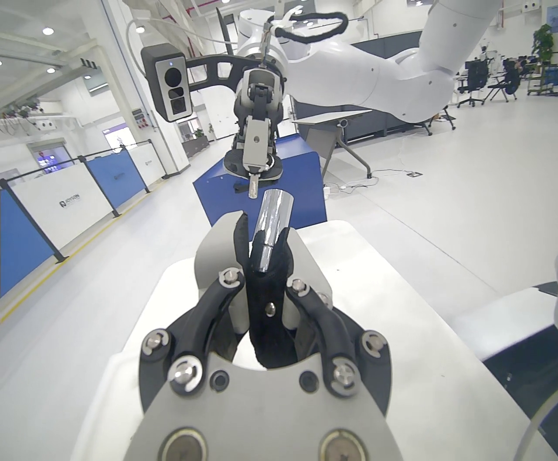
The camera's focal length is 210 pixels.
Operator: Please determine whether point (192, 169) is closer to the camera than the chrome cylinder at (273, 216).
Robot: no
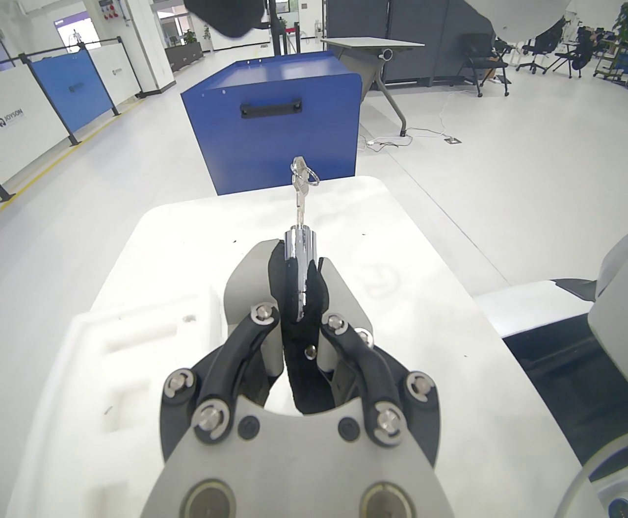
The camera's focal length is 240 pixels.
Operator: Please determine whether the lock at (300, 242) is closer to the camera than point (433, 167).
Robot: yes
